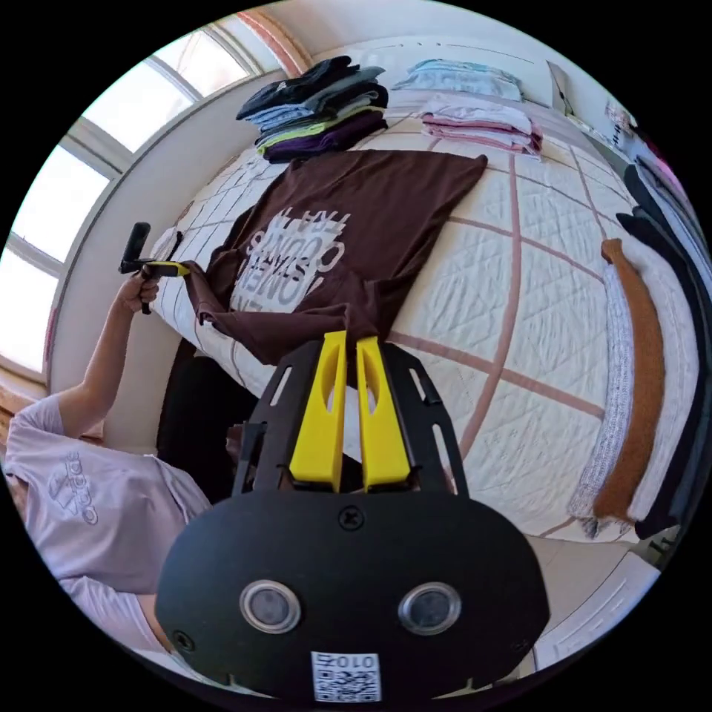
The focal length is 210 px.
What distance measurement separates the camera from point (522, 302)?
0.180 metres

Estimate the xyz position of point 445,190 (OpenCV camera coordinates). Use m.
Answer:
(0.138, -0.271, 0.240)

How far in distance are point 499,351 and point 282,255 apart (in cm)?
33.7

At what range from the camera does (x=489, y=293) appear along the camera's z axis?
0.639 feet

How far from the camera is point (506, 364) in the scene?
176 mm

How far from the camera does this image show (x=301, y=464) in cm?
6.1

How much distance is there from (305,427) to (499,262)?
0.882 ft

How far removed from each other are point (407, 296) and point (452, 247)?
0.093 m

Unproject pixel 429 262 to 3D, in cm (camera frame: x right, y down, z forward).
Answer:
(8.7, -12.3, 22.5)

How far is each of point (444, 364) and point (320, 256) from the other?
223 millimetres

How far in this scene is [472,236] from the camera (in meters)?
0.216

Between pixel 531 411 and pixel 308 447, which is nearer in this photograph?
pixel 308 447

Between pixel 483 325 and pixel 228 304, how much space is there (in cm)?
39.4

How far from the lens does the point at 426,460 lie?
0.063 m

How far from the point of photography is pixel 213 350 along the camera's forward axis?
354mm

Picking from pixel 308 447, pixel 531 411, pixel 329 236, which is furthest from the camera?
pixel 329 236

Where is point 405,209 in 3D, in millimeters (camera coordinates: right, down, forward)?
(71, -228, 254)

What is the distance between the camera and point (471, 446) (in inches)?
6.94

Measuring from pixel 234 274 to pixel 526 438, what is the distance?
0.502m

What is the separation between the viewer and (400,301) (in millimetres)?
225

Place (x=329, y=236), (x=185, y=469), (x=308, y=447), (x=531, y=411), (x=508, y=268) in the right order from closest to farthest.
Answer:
(x=308, y=447)
(x=531, y=411)
(x=508, y=268)
(x=329, y=236)
(x=185, y=469)

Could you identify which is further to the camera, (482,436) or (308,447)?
(482,436)

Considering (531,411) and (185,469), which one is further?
(185,469)
